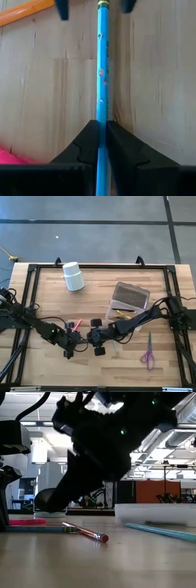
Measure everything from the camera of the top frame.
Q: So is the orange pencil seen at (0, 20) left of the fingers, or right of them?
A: Left.
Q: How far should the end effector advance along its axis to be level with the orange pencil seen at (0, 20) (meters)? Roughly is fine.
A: Approximately 0.02 meters.
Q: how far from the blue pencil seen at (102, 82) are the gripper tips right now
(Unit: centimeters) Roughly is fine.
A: Approximately 3 centimeters.
